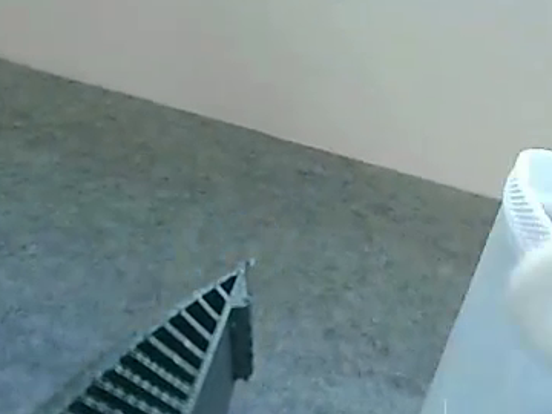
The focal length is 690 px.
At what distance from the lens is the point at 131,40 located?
559 millimetres

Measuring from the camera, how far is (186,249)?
0.456 metres

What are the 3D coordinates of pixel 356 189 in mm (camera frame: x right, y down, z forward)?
(64, -14, 553)

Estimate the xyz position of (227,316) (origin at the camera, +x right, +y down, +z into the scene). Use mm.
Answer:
(-8, 18, 117)

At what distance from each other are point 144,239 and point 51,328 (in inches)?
3.66

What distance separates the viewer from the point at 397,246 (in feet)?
1.645

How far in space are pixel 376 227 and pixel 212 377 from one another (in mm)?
415

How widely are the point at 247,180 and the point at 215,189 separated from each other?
0.031m

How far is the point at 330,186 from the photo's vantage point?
55.0 centimetres

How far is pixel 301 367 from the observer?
15.46 inches

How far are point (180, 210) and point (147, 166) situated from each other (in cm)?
5.8

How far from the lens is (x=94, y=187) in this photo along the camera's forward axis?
0.491 metres

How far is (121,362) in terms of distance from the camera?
0.102 meters

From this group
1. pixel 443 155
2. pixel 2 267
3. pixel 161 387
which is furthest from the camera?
pixel 443 155

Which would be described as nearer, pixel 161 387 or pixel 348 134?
pixel 161 387

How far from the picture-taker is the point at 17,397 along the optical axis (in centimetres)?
34.4

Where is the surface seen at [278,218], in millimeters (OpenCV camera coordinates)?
(2, 8, 503)

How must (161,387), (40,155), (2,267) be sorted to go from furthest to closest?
(40,155) > (2,267) > (161,387)

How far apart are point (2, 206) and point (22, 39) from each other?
0.607 feet

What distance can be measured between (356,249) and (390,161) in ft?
0.389

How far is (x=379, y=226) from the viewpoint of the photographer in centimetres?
51.7

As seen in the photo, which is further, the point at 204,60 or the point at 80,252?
the point at 204,60
